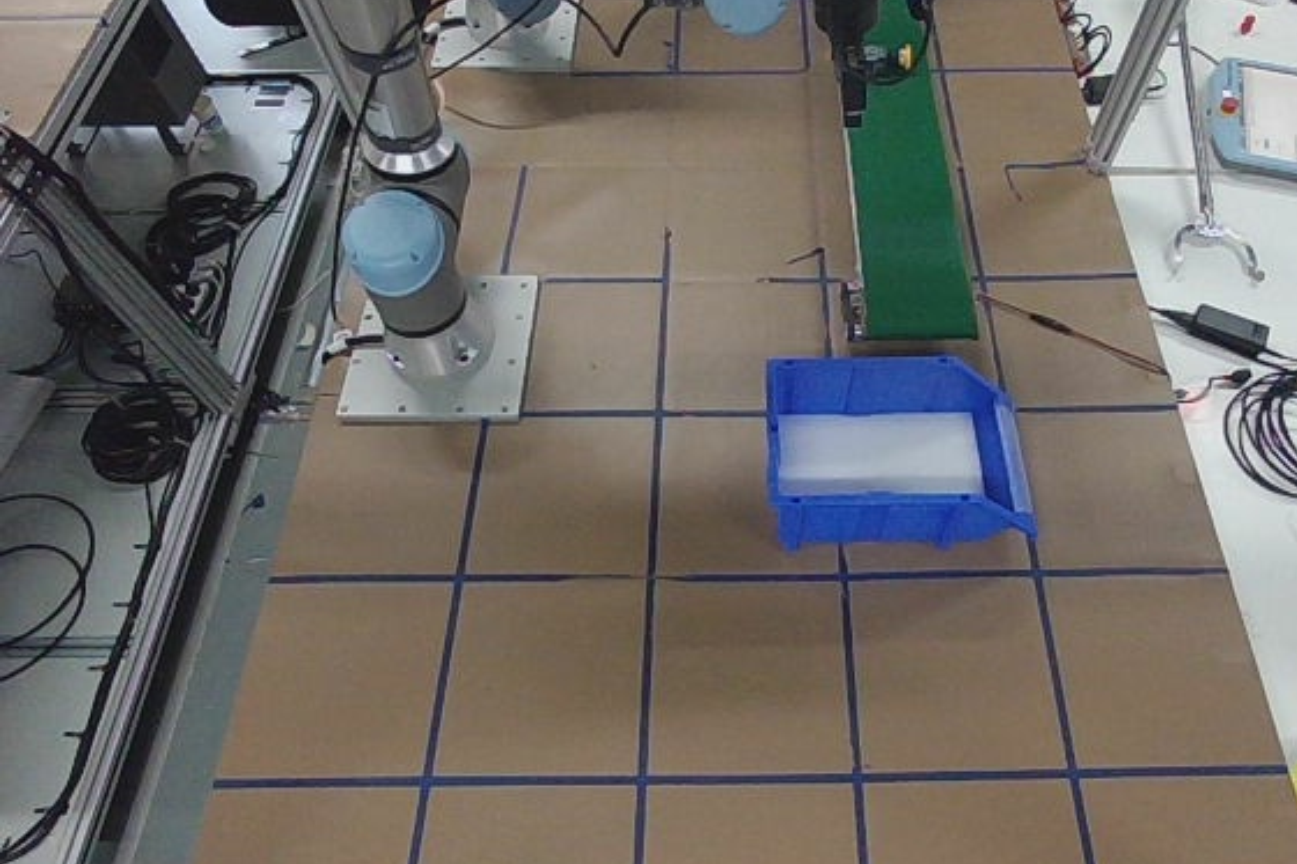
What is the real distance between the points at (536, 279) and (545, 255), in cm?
5.3
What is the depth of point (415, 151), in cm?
105.9
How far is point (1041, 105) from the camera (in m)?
1.489
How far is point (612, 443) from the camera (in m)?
1.157
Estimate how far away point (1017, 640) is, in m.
1.017
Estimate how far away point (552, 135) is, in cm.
145.5
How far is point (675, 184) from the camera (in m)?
1.400
